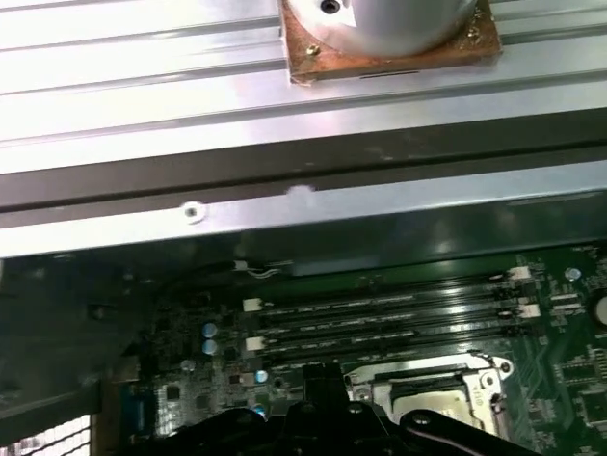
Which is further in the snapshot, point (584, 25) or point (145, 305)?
point (584, 25)

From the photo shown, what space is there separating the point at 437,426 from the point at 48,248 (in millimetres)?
108

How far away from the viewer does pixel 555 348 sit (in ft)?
0.700

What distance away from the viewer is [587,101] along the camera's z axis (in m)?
0.276

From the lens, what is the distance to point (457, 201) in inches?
3.15

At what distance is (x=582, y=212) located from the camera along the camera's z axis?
0.151 m

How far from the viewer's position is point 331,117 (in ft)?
0.903

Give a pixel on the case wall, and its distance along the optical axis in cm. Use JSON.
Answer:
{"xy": [303, 203], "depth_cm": 8.0}

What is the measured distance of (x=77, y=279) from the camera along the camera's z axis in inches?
4.88

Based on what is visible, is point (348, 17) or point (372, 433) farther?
point (348, 17)

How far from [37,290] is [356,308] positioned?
157 mm

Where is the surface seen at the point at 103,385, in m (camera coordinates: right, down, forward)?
(-0.098, 0.077, 0.184)

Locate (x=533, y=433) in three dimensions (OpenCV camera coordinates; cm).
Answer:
(12.3, 11.0, 20.2)

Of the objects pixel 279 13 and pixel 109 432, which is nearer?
pixel 109 432

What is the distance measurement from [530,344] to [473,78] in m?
0.188

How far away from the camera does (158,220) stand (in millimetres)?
80

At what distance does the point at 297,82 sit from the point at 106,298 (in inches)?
7.92

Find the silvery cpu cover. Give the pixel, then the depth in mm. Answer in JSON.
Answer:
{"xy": [433, 371], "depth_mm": 208}

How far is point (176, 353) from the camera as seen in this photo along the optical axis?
21.5 cm
